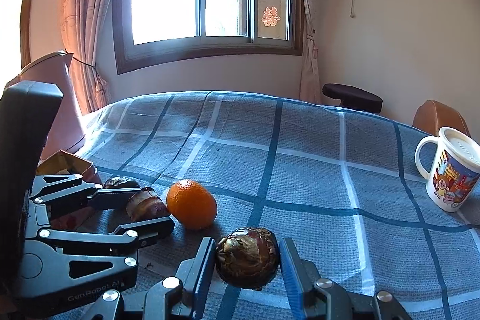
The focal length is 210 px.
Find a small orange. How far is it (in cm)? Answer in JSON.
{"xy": [191, 204], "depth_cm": 16.6}
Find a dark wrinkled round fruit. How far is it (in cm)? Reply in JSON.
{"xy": [247, 254], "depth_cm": 11.0}
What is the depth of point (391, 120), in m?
0.285
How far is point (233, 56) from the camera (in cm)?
134.2
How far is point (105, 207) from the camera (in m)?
0.151
